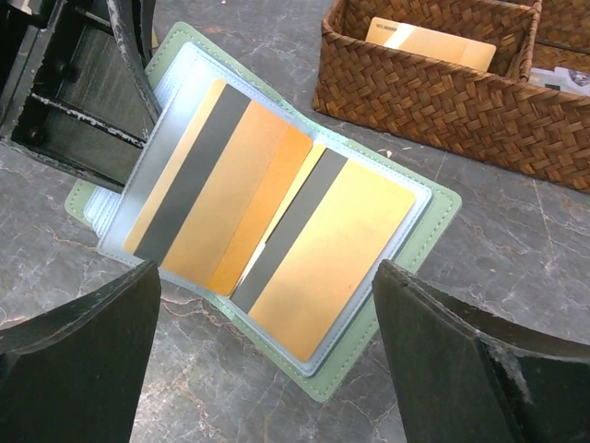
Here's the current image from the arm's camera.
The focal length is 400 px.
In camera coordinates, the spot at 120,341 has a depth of 10.4 cm.
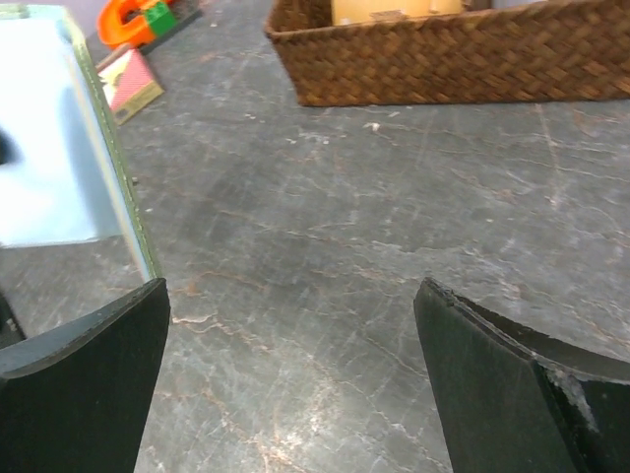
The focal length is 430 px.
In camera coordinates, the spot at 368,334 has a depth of 27.2 cm.
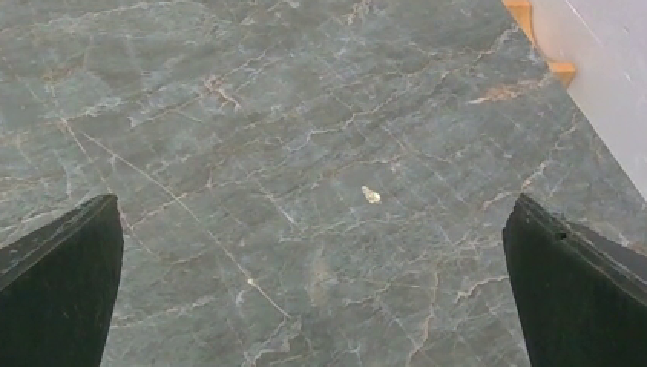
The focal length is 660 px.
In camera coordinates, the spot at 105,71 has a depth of 30.0 cm.
